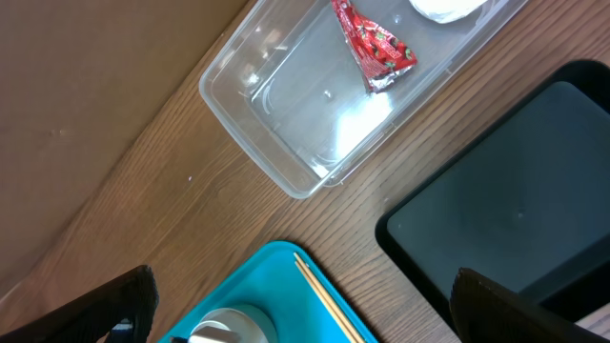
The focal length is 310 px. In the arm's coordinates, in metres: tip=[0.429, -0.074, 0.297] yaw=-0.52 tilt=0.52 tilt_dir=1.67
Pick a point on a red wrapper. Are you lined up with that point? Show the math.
Red wrapper: at (384, 56)
Spot straight below the gripper: (381, 194)
Offset right in the image ≈ 0.004 m
Offset up in the image ≈ 0.164 m
Image right, in the arm's axes = (cos(yaw), sin(yaw)) = (cos(-0.52), sin(-0.52)) = (0.868, -0.497)
Image up, in the arm's axes = (-sin(yaw), cos(yaw)) = (0.497, 0.868)
Move = offset right * image right + offset up * image up = 0.004 * (0.868, -0.497) + 0.164 * (0.497, 0.868) = (0.085, 0.140) m
New position = tip + move = (0.429, -0.074) + (0.085, 0.140) = (0.514, 0.066) m
Distance to move = sqrt(0.085^2 + 0.140^2) = 0.164 m
Lined up (within 0.02 m)? 0.164 >= 0.02, so no
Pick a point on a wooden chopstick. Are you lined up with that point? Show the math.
Wooden chopstick: at (344, 325)
Spot straight below the gripper: (381, 194)
Offset right in the image ≈ -0.044 m
Offset up in the image ≈ -0.170 m
Image right, in the arm's axes = (cos(yaw), sin(yaw)) = (cos(-0.52), sin(-0.52)) = (0.868, -0.497)
Image up, in the arm's axes = (-sin(yaw), cos(yaw)) = (0.497, 0.868)
Move = offset right * image right + offset up * image up = -0.044 * (0.868, -0.497) + (-0.170) * (0.497, 0.868) = (-0.123, -0.126) m
New position = tip + move = (0.429, -0.074) + (-0.123, -0.126) = (0.306, -0.200) m
Distance to move = sqrt((-0.123)^2 + (-0.126)^2) = 0.176 m
Lined up (within 0.02 m)? 0.176 >= 0.02, so no
